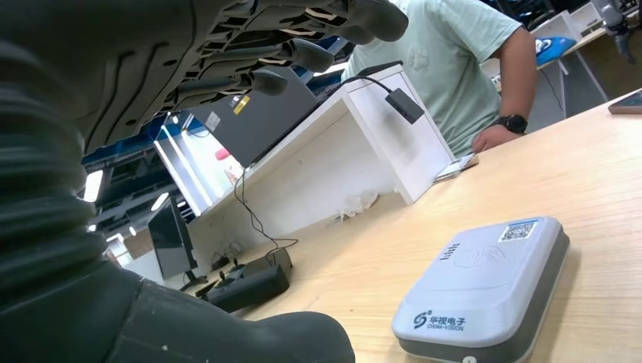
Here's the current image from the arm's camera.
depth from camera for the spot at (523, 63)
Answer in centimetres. 73.5
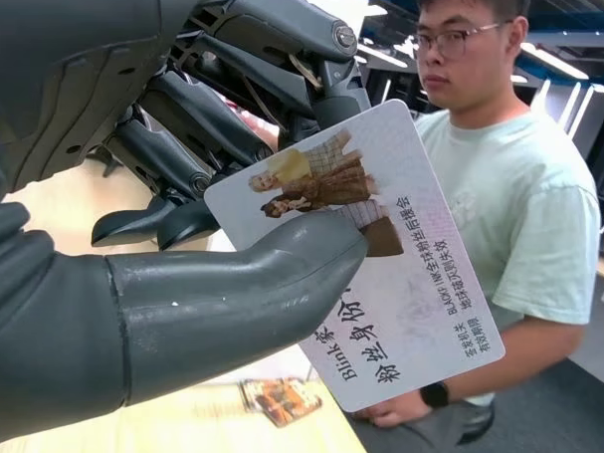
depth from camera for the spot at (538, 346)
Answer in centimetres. 56.9
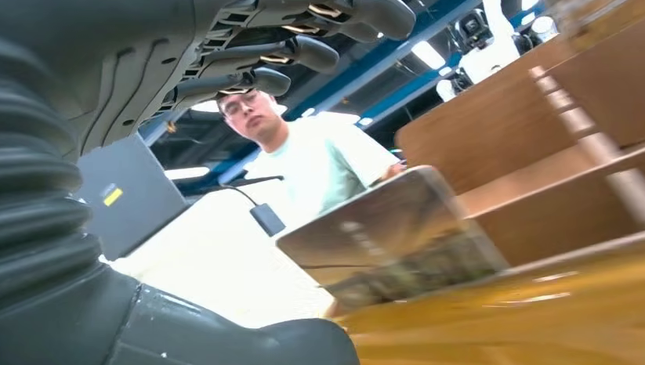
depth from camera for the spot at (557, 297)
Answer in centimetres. 6.9
